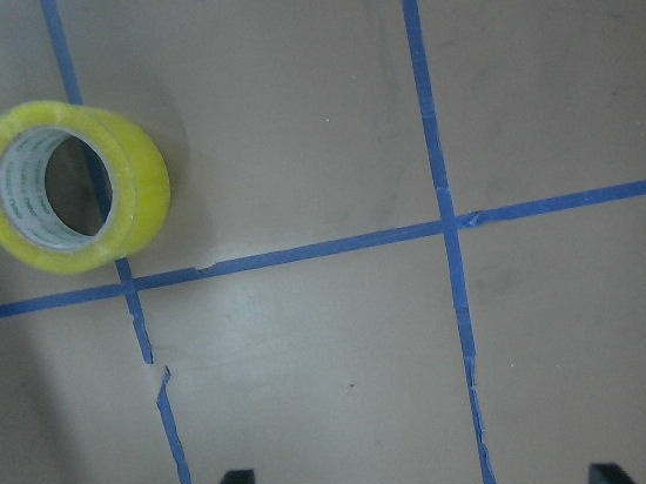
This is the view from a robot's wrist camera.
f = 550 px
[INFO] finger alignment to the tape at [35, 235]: 247 mm left, 66 mm up
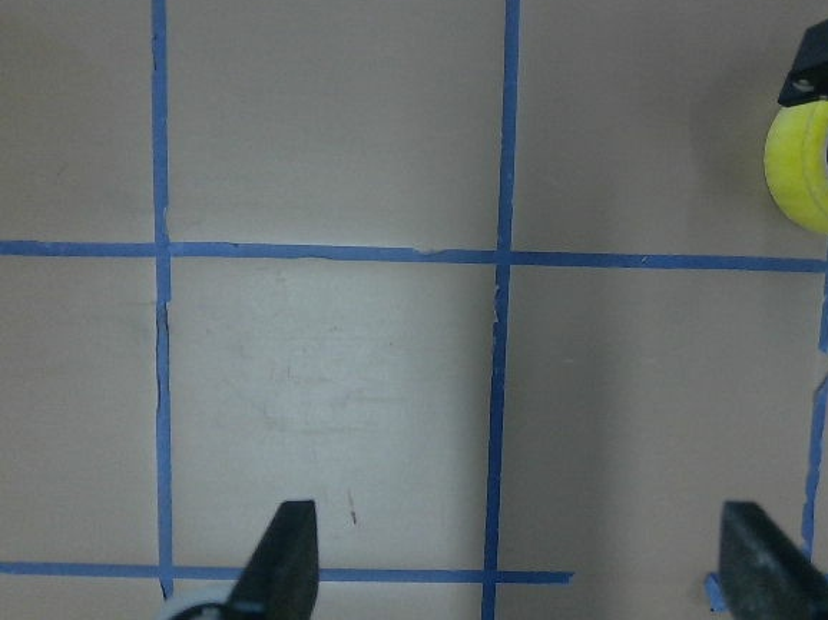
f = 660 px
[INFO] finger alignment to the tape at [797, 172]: 205 mm right, 96 mm up
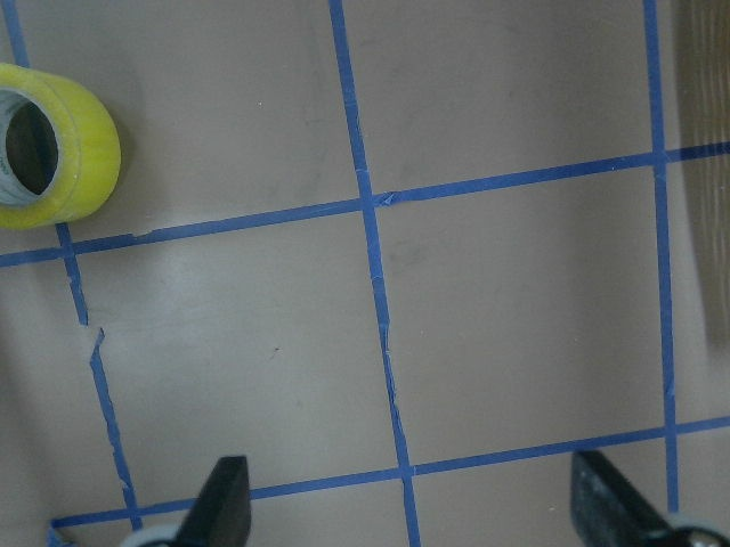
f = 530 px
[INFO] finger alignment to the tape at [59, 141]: 226 mm left, 125 mm up
